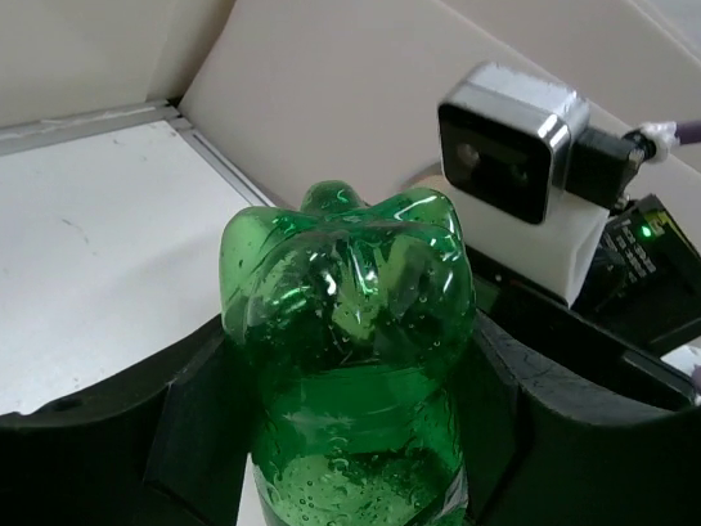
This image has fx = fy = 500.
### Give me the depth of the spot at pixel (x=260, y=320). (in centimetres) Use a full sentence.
The spot at pixel (x=260, y=320) is at a depth of 10.6 centimeters.

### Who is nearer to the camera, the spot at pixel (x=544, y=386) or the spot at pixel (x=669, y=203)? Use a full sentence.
In this photo, of the spot at pixel (x=544, y=386) and the spot at pixel (x=669, y=203), the one closer to the camera is the spot at pixel (x=544, y=386).

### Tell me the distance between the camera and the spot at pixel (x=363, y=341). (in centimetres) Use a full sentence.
Along the camera's viewing axis, the spot at pixel (x=363, y=341) is 10.5 centimeters out.

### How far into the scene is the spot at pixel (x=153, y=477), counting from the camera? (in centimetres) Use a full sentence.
As far as I can tell, the spot at pixel (x=153, y=477) is 7.6 centimeters from the camera.

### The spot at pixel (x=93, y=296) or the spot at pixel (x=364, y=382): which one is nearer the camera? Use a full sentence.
Comparing the spot at pixel (x=93, y=296) and the spot at pixel (x=364, y=382), the smaller distance from the camera belongs to the spot at pixel (x=364, y=382).

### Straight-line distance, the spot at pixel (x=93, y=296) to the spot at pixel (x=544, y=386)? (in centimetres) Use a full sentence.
The direct distance between the spot at pixel (x=93, y=296) and the spot at pixel (x=544, y=386) works out to 59.3 centimeters.

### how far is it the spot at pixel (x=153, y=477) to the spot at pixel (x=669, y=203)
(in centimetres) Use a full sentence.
The actual distance between the spot at pixel (x=153, y=477) and the spot at pixel (x=669, y=203) is close to 76.8 centimeters.

